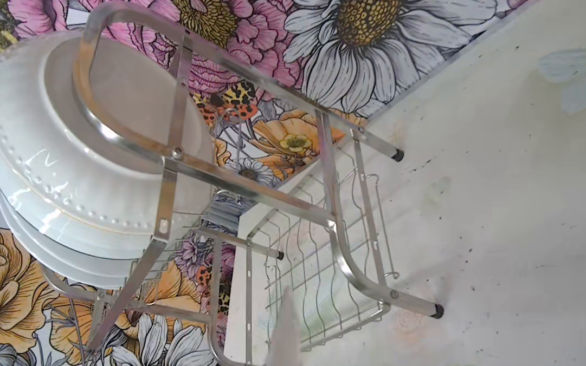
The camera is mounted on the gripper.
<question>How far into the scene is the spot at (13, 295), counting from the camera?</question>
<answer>Estimated at 27 inches.</answer>
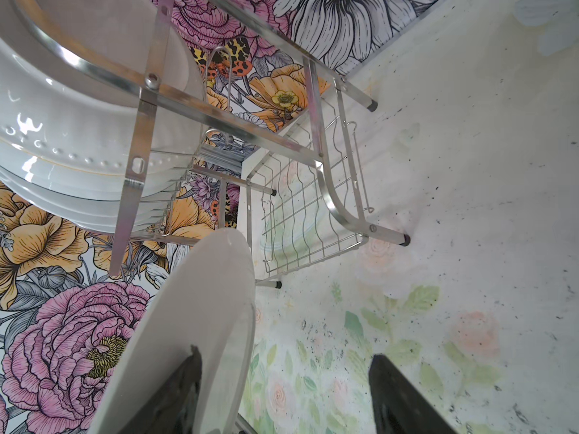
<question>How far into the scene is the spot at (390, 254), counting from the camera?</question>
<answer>Estimated at 14 inches.</answer>
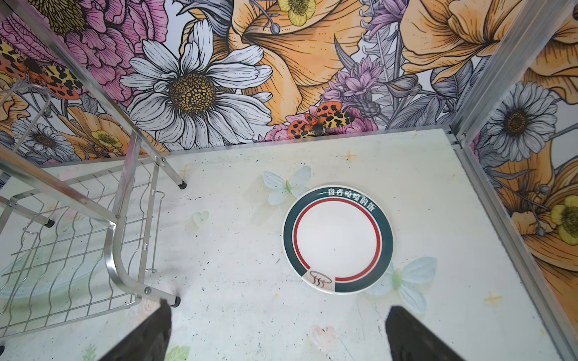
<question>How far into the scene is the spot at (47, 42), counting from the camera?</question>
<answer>Estimated at 10 inches.</answer>
